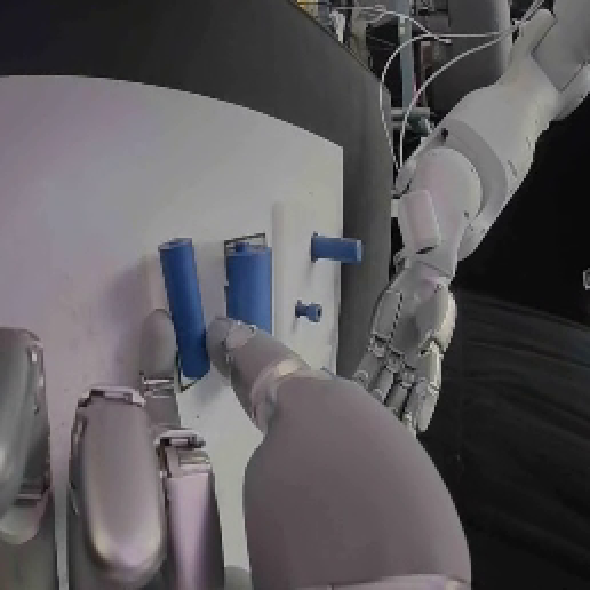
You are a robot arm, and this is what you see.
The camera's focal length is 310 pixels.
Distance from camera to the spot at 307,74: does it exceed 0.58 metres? Nope.
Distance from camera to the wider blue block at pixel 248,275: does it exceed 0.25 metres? Nope.
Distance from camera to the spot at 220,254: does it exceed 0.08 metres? Yep.
